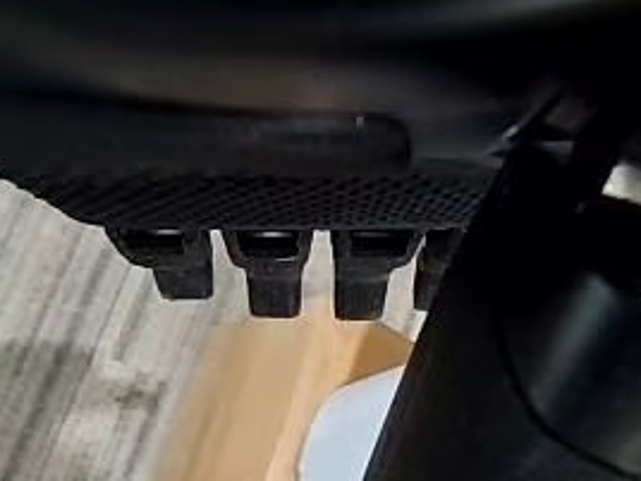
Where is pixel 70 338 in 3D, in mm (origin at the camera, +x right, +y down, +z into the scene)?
(-192, 76, 553)

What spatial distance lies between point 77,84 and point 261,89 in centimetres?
1.5

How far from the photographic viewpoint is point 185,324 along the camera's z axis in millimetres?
600

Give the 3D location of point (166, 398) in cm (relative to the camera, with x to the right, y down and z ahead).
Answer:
(-12.6, 12.9, 57.9)

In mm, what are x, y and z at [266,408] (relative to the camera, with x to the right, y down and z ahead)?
(-38, 118, 500)

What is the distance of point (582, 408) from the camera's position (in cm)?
5.6

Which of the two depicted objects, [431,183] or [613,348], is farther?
[431,183]

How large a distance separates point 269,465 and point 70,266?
229 mm

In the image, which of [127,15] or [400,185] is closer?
[127,15]

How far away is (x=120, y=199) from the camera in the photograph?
0.096m

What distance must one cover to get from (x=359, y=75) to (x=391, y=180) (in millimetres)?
22

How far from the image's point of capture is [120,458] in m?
0.549

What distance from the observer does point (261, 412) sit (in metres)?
0.499

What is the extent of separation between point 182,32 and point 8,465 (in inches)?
20.95

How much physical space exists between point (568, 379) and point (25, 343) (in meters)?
0.542

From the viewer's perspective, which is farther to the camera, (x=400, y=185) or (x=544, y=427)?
(x=400, y=185)

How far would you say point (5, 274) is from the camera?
0.545 meters

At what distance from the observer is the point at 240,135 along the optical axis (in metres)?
0.068

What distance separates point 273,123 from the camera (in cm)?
6.7

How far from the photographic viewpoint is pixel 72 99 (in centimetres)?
6.6
